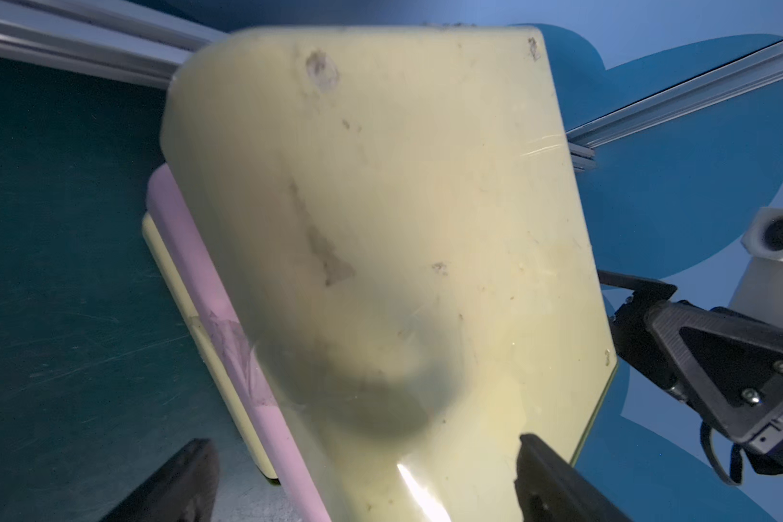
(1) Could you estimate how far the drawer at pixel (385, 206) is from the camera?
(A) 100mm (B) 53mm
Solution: A
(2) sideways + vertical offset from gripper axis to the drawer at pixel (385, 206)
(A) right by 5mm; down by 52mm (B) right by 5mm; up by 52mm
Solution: B
